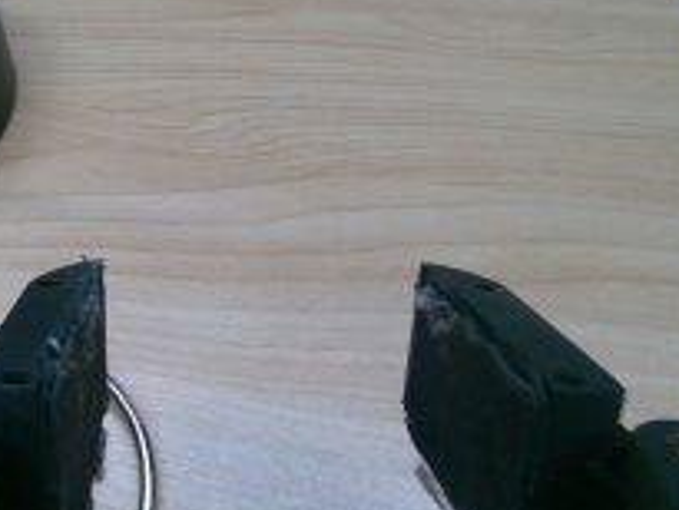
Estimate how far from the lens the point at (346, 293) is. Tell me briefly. About 0.202 m from the camera.
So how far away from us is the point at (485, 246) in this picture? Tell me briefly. About 0.219 m from the camera.
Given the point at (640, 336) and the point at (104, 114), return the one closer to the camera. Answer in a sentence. The point at (640, 336) is closer to the camera.
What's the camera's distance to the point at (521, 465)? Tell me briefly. Close to 0.079 m.
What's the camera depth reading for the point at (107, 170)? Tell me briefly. Looks like 0.225 m.
